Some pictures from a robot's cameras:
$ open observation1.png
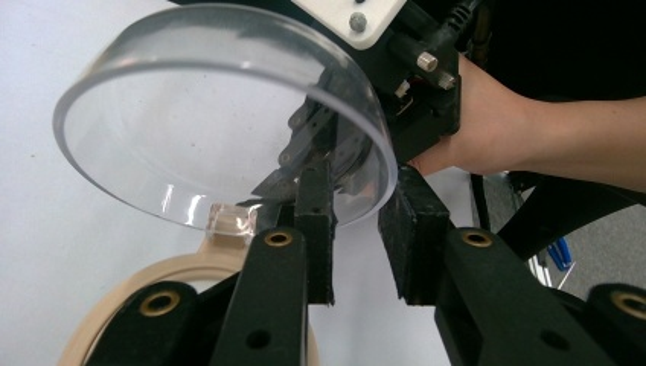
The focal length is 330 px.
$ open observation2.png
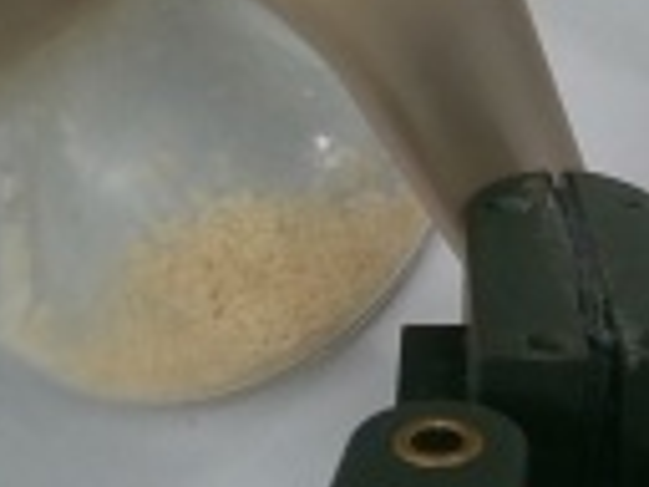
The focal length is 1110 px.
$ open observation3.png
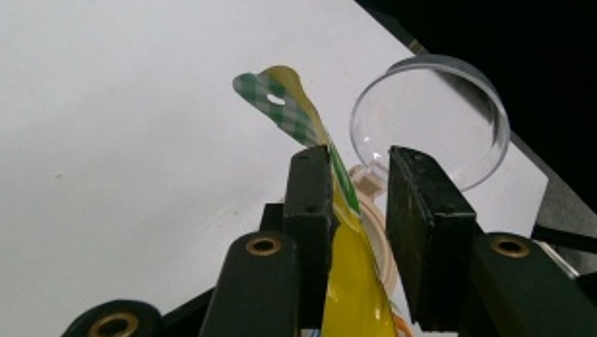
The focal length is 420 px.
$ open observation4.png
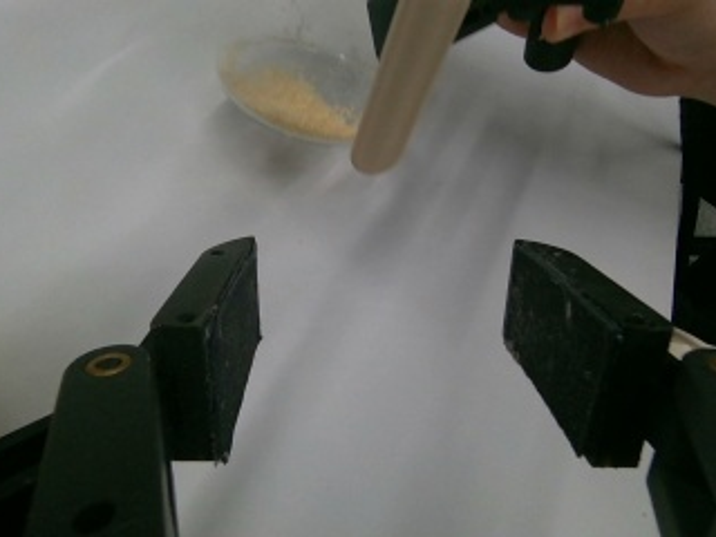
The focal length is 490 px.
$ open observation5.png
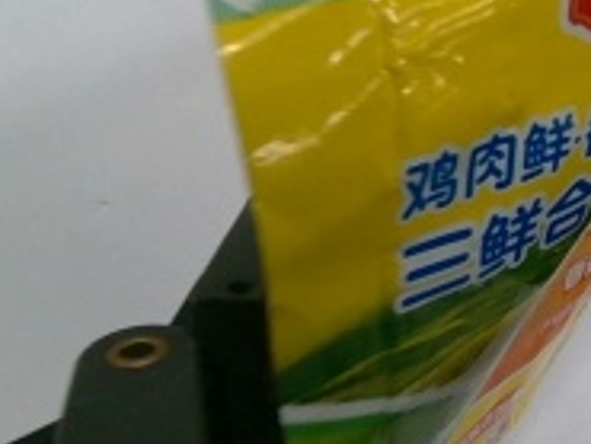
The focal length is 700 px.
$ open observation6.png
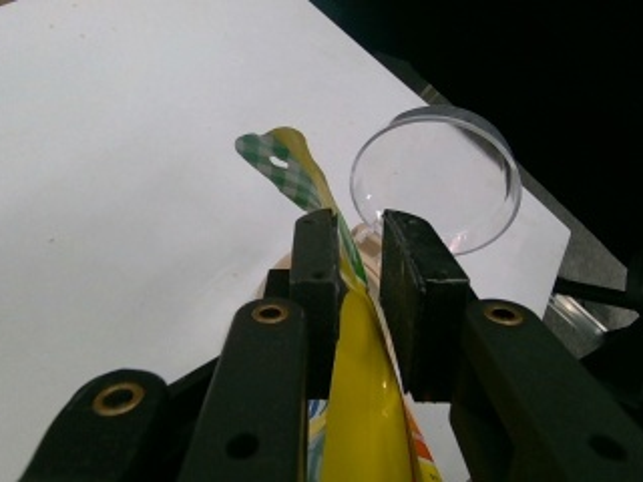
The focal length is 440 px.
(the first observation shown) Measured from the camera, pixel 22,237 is 19.0 cm away.
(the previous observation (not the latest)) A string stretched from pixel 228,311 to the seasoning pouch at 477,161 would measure 3.1 cm.
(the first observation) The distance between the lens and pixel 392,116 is 16.1 cm.
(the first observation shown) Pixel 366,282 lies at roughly 23.7 cm from the camera.
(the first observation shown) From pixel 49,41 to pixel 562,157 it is 39.2 cm.
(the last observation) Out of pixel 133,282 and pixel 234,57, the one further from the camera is pixel 234,57.
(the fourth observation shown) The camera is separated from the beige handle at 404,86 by 13.8 cm.
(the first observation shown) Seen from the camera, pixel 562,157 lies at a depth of 20.7 cm.
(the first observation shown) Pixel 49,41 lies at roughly 26.8 cm from the camera.
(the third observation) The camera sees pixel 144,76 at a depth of 33.2 cm.
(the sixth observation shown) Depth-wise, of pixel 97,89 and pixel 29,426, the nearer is pixel 29,426.
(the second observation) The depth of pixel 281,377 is 16.1 cm.
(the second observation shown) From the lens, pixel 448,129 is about 8.2 cm away.
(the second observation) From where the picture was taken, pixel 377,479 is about 6.6 cm away.
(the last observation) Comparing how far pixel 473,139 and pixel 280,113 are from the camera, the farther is pixel 280,113.
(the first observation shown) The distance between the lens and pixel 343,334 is 21.3 cm.
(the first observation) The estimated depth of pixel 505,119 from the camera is 18.5 cm.
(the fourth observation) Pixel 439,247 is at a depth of 22.7 cm.
